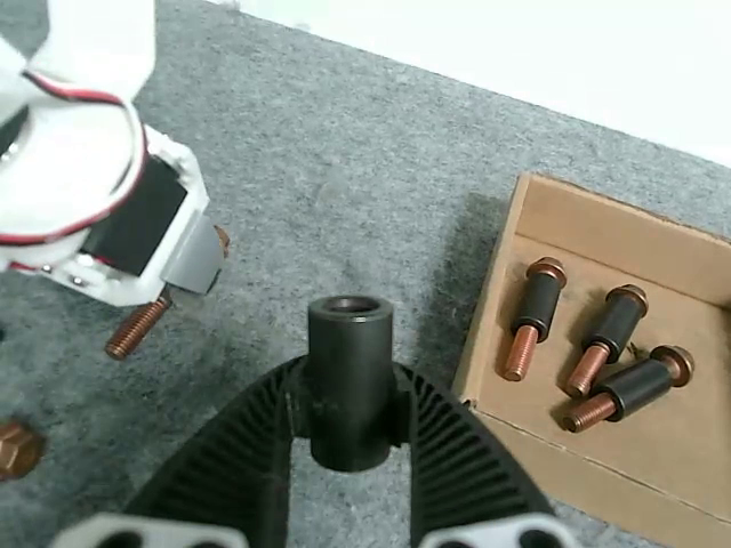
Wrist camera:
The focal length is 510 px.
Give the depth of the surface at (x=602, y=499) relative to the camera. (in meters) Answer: 0.18 meters
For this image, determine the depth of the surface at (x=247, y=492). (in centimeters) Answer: 8 centimeters
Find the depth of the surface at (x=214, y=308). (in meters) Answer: 0.23 meters
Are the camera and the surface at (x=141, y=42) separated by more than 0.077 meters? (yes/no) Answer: Yes
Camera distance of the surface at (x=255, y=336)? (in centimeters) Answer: 22 centimeters
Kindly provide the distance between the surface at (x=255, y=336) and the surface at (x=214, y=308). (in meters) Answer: 0.02 meters
